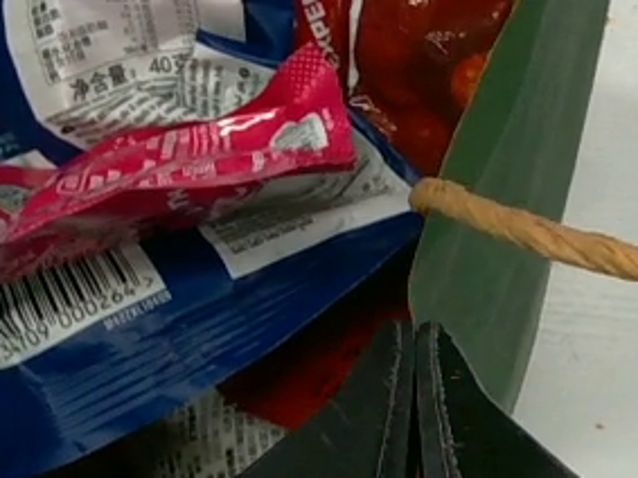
the point at (431, 445) distance to camera: 9.7 centimetres
the point at (612, 82) to the point at (66, 330) straight line: 31.2 centimetres
the point at (431, 100) z distance from camera: 19.0 centimetres
viewer distance to the point at (66, 330): 17.5 centimetres
the point at (195, 316) distance from lens: 18.2 centimetres
the point at (98, 402) depth (from camera): 17.2 centimetres
the point at (544, 476) range from camera: 8.5 centimetres
